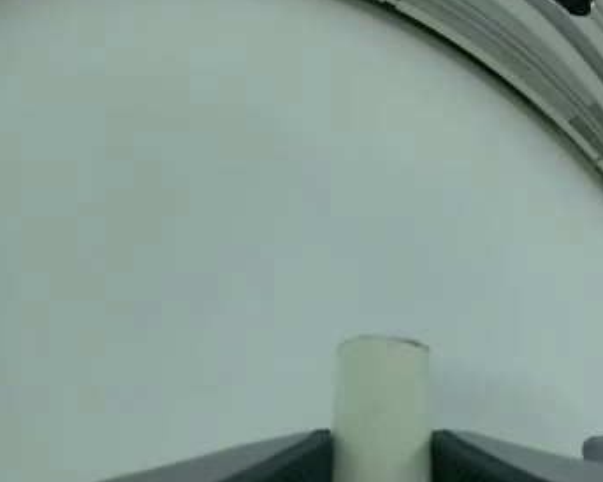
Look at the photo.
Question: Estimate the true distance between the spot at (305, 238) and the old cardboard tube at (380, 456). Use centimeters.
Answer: around 24.2 cm

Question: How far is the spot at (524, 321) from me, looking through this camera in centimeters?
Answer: around 30.8 cm

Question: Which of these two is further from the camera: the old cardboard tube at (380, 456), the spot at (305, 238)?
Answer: the spot at (305, 238)

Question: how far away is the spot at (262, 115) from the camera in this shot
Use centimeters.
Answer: around 40.2 cm

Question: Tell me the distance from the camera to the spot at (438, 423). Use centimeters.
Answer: around 21.4 cm

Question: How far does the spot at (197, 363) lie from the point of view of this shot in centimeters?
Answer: around 21.9 cm

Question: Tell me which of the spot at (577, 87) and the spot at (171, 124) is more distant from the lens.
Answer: the spot at (577, 87)

